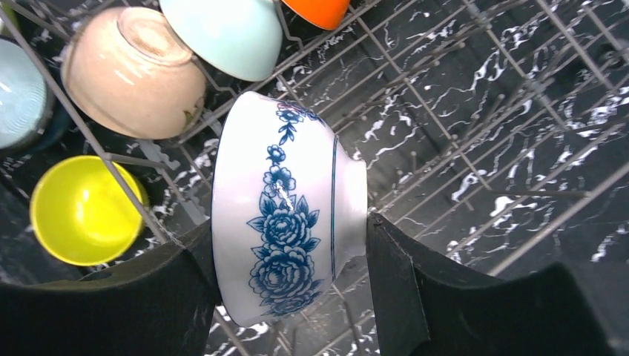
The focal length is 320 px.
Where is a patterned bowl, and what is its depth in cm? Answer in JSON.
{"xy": [289, 196], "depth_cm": 11.9}
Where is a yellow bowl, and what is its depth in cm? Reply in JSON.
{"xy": [86, 218], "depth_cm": 36.7}
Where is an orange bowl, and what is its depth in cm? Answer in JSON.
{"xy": [328, 18], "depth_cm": 29.8}
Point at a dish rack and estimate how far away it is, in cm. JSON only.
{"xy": [597, 51], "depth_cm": 39.3}
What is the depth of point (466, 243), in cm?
38.7
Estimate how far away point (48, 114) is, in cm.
31.8
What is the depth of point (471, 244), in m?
0.387
